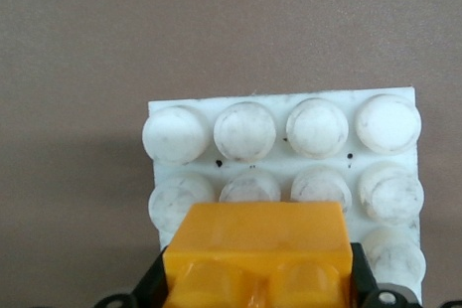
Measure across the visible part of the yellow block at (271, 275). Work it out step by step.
True span ≈ 5.9 cm
Edges: (166, 275), (349, 275)
Apparent span = 349 − 166 = 183 px
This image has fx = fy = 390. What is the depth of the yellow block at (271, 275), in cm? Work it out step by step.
Distance = focal length × true span / apparent span = 390 × 5.9 / 183 = 12.6 cm
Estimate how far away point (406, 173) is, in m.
0.175
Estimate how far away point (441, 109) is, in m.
0.189
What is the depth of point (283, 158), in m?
0.186
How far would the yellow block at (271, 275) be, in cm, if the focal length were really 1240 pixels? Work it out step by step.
Distance = focal length × true span / apparent span = 1240 × 5.9 / 183 = 40.0 cm
